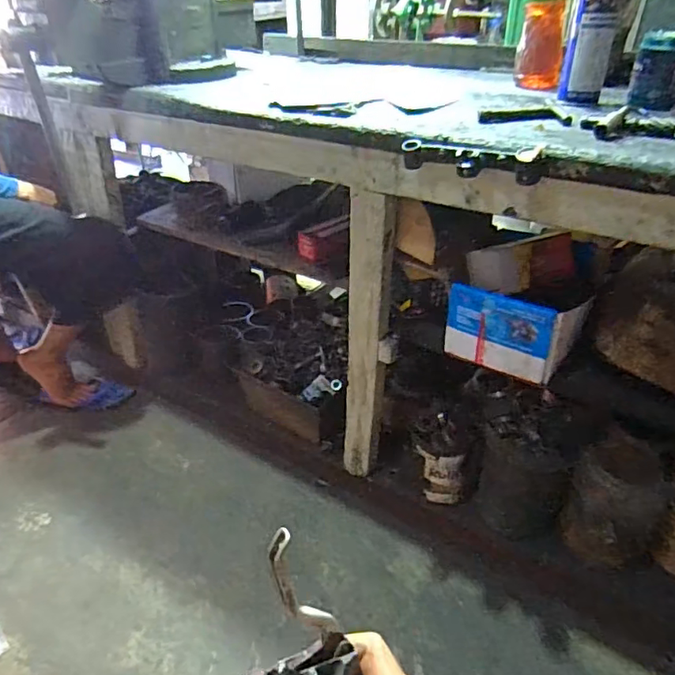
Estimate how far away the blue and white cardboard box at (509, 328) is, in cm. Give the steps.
Opposite edges: (445, 320), (579, 334)
Physical span: about 23.1 cm
Span in the image = sqrt((579 - 445)^2 + (334 - 320)^2) = 135 px
Focal length: about 540 px
Distance from the camera = focal length * physical span / span in the image = 540 * 23.1 / 135 = 92.4 cm
